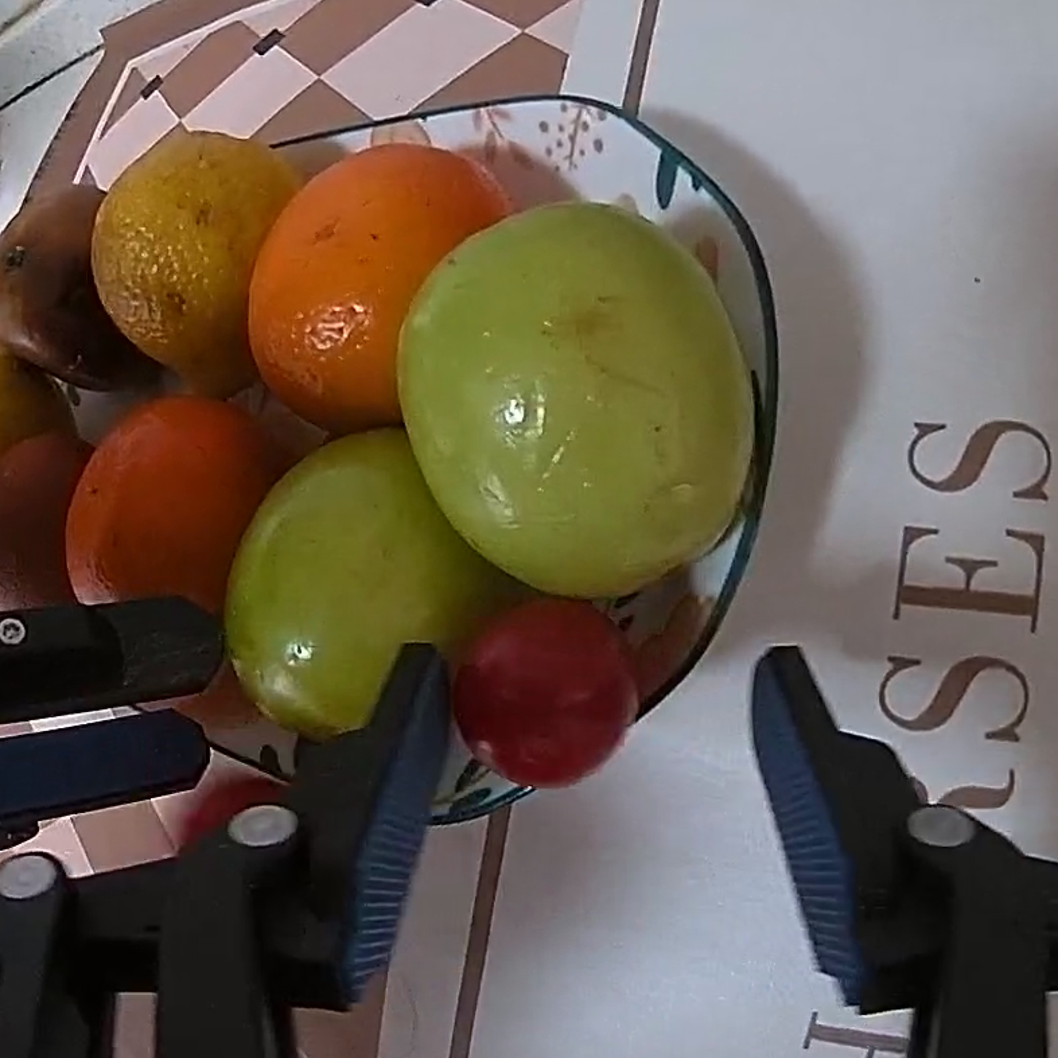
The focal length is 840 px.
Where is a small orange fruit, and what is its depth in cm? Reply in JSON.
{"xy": [351, 247], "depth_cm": 14.9}
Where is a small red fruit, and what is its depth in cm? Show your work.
Position in the image: (547, 696)
Opposite edges: (480, 758), (613, 626)
Size in pixels = √((613 - 480)² + (758 - 626)²) = 187 px
True size ≈ 2.8 cm
Distance = focal length · true size / size in pixels = 840 · 2.8 / 187 = 12.6 cm
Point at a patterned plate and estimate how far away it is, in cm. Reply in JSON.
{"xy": [553, 150], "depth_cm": 18.1}
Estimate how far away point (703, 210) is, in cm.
15.5
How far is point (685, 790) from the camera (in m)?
0.155
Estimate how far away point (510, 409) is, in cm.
11.2
